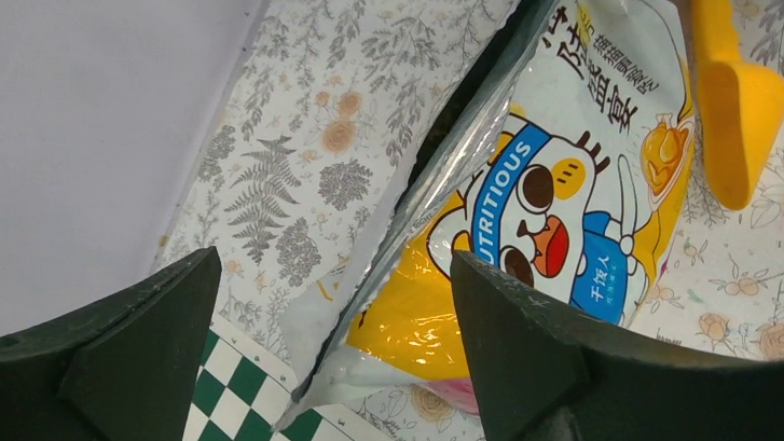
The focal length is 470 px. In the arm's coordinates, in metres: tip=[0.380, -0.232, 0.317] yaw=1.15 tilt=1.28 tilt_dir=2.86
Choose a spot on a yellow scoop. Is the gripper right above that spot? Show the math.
Yellow scoop: pixel (742, 91)
Where the gripper would land: (368, 280)
Error right in the image: about 0.210 m
Error up in the image: about 0.158 m
Image right, in the arm's axes = (cos(yaw), sin(yaw)) = (cos(1.15), sin(1.15)) = (0.408, 0.913)
Image up, in the arm's axes = (-sin(yaw), cos(yaw)) = (-0.913, 0.408)
Move = error right * image right + error up * image up = 0.210 * (0.408, 0.913) + 0.158 * (-0.913, 0.408) = (-0.059, 0.256) m
Goal = tip + move = (0.380, -0.232) + (-0.059, 0.256) = (0.321, 0.024) m
Distance to move = sqrt((-0.059)^2 + 0.256^2) = 0.263 m
Lined up (within 0.02 m)? 0.263 >= 0.02, so no
